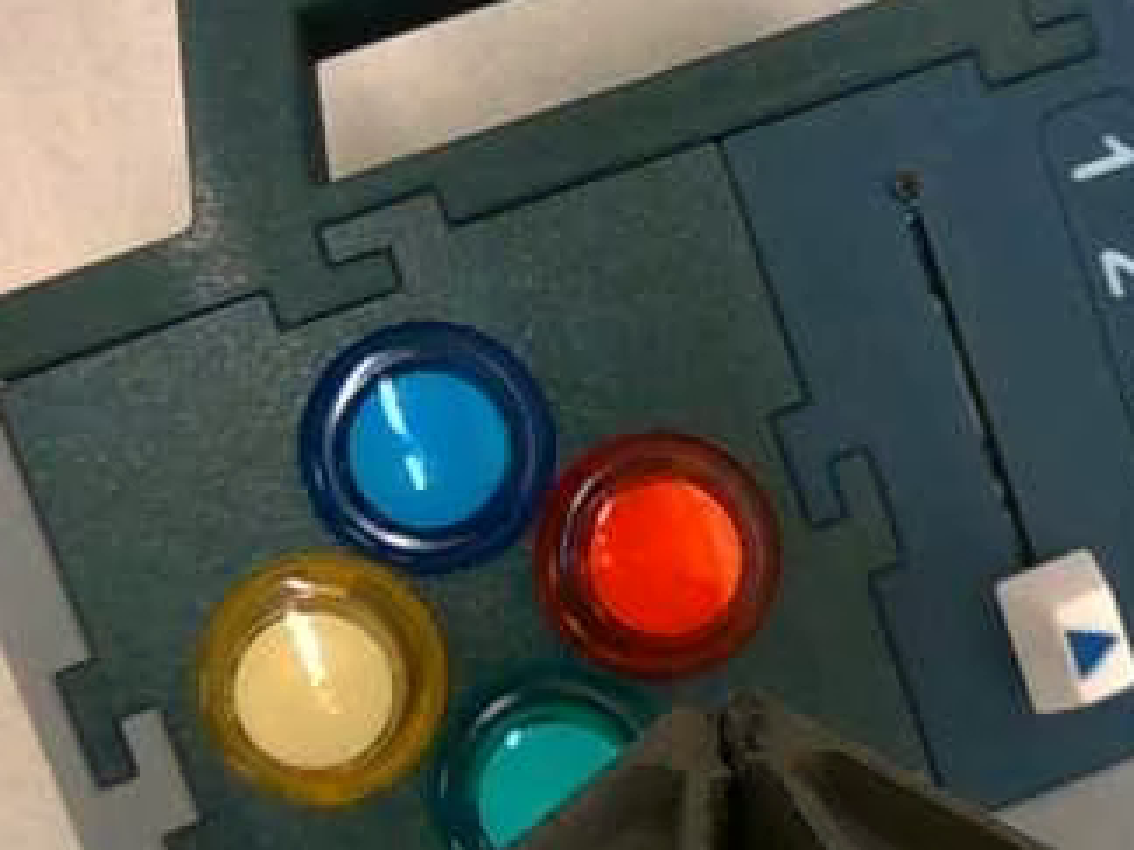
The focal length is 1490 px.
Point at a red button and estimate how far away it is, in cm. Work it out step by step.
Location: (663, 550)
Edges: (656, 431), (656, 680)
Size in the image = 680 - 431 = 249 px
Real size ≈ 3.3 cm
Distance = focal length · real size / size in the image = 1490 · 3.3 / 249 = 19.7 cm
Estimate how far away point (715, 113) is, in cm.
20.0
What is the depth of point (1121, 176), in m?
0.206
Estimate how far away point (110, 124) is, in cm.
27.6
